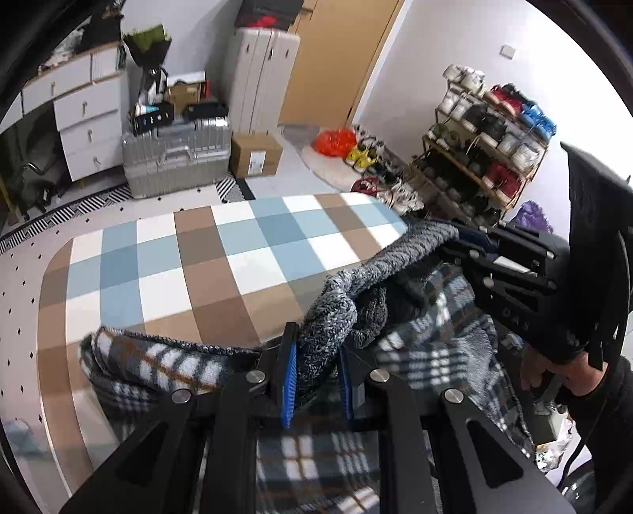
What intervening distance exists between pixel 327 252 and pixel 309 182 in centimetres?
108.9

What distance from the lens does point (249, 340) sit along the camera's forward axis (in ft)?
0.711

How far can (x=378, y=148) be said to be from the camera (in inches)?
59.88

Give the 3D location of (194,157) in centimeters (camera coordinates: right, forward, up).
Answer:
(-54.6, 91.7, 50.6)

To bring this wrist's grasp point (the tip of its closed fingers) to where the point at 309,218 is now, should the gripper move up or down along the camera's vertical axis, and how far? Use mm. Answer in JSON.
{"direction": "up", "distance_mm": 109}

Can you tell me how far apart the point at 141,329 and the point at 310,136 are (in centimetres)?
189.0

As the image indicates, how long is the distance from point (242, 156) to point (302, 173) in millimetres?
390

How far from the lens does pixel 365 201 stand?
41.7 cm

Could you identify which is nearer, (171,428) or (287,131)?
(171,428)

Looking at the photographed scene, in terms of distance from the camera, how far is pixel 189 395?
6.4cm

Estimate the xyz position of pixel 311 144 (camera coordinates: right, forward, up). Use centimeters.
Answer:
(-3.5, 156.1, 88.7)

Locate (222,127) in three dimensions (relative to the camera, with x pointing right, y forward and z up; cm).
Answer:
(-41.0, 87.6, 62.1)

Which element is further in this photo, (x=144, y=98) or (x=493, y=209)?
(x=493, y=209)

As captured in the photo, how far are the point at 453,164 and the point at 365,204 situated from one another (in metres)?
1.035

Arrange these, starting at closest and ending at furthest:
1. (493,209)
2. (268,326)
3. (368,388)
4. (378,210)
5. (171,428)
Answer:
(171,428) → (368,388) → (268,326) → (378,210) → (493,209)

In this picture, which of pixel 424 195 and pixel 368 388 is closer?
pixel 368 388

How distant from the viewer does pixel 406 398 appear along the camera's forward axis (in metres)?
0.063

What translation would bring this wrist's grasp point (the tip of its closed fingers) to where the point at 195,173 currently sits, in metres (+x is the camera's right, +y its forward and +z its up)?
(-0.571, 0.861, 0.491)

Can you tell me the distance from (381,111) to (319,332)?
2007 mm

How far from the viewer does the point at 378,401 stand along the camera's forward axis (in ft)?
0.225

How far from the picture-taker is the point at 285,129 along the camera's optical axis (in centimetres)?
169.4

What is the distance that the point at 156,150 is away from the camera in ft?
2.548

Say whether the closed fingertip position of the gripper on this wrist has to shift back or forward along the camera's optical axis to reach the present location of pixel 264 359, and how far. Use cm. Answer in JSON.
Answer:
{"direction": "back", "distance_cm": 4.3}

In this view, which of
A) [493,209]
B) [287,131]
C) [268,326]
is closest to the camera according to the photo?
[268,326]

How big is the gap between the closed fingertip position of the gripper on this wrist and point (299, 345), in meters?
0.030

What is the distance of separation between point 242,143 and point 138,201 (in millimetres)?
583

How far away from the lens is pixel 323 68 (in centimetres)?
141.1
